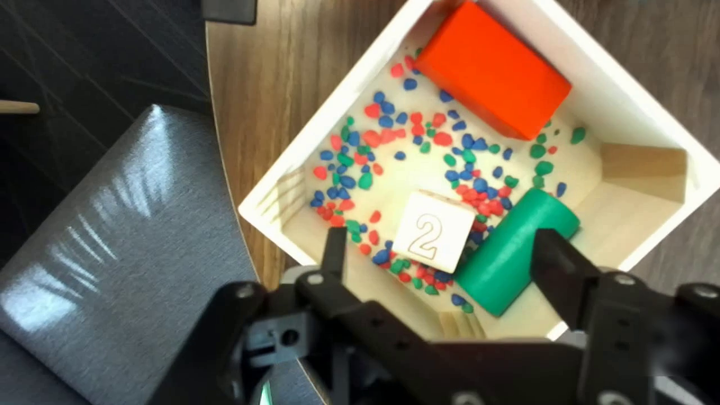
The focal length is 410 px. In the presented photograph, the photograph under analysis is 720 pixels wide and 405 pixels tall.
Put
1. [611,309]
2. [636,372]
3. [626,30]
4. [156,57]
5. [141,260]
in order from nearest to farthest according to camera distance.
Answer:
[636,372] → [611,309] → [626,30] → [141,260] → [156,57]

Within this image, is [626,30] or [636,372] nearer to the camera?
[636,372]

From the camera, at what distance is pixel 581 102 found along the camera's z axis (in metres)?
0.190

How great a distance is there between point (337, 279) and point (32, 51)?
1.527m

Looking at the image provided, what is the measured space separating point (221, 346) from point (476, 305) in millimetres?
168

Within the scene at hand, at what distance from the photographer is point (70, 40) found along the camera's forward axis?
120.3 centimetres

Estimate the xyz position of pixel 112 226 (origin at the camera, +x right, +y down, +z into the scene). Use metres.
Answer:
(-0.537, 0.048, 0.886)

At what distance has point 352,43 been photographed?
205mm

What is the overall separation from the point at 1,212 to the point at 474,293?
1632 millimetres

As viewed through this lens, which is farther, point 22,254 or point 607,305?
point 22,254

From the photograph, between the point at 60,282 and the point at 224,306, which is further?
the point at 60,282

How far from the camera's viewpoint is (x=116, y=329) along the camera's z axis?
3.037 feet

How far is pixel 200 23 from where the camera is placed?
1.183 metres

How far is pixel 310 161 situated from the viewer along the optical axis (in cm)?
21.7

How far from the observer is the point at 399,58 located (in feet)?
0.669

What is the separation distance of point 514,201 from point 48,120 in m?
1.484

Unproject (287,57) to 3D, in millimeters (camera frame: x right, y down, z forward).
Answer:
(-38, -74, 207)

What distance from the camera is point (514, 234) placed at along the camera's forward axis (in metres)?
0.204

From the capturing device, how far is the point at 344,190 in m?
0.219

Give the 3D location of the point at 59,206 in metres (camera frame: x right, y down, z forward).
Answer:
(-0.686, 0.006, 0.934)

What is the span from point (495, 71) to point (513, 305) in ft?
0.373

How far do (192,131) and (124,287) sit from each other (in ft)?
1.218

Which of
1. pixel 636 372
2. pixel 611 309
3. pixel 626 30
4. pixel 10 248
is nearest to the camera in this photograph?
pixel 636 372
